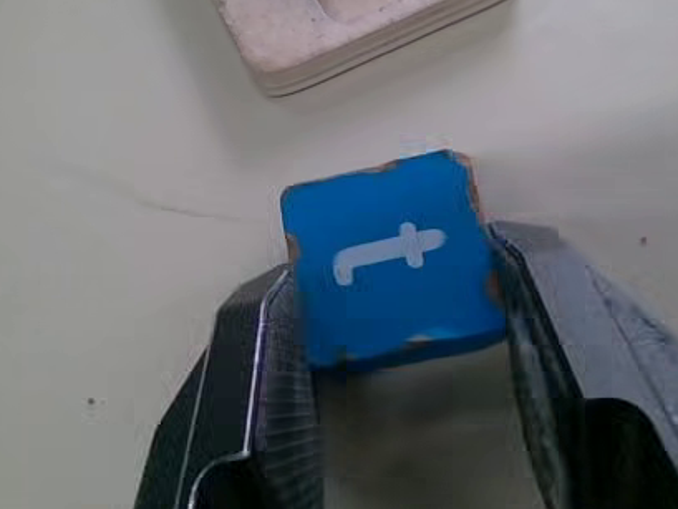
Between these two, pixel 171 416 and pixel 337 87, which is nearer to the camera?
pixel 171 416

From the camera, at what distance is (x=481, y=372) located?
108 millimetres

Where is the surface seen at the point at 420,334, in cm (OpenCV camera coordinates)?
(1.2, 1.1, 9.5)

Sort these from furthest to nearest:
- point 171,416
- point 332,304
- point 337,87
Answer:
1. point 337,87
2. point 332,304
3. point 171,416

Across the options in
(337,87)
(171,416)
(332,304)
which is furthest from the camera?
(337,87)

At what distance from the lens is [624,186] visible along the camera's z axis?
0.112 m

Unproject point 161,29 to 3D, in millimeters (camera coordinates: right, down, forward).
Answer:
(-40, -51, 145)

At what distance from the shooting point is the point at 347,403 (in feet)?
0.357

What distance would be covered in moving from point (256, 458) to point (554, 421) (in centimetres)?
3.1

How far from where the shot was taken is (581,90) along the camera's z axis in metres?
0.120

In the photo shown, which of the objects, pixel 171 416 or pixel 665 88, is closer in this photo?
pixel 171 416

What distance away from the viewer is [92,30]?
0.147 metres

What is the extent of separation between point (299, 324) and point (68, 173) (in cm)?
6.6

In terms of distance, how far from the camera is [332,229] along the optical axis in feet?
0.337

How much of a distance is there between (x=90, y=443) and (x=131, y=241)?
37 mm

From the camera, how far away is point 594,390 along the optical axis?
0.063 meters

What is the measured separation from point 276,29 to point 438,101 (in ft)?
0.112

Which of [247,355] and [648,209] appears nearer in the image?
[247,355]

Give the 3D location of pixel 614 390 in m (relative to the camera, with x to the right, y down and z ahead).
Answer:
(0.026, 0.013, 0.062)

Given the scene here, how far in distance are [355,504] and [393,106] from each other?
0.072 metres

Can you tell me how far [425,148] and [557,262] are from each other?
0.046 m

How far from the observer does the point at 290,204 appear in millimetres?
106

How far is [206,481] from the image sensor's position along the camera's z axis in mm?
64
